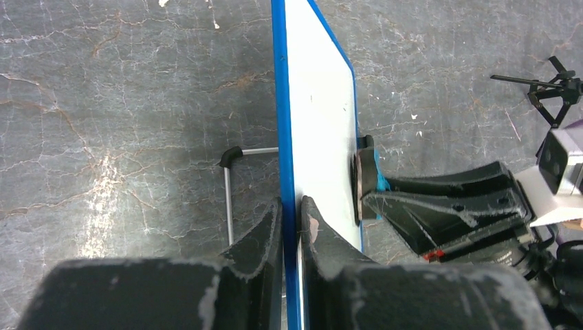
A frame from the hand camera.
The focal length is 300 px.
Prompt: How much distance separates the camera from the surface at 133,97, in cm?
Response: 25.1 cm

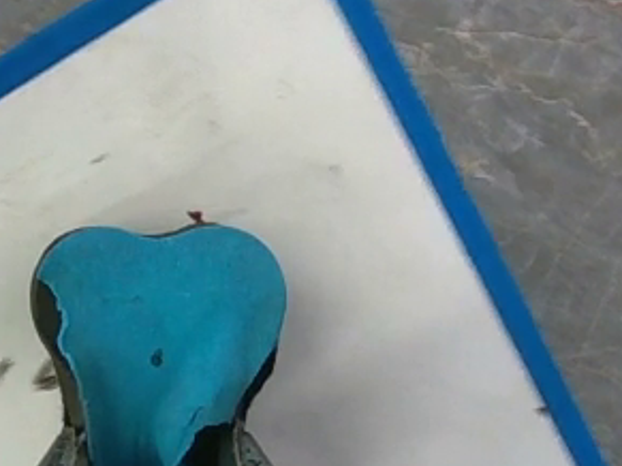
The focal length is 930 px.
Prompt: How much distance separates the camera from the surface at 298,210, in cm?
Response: 15.6 cm

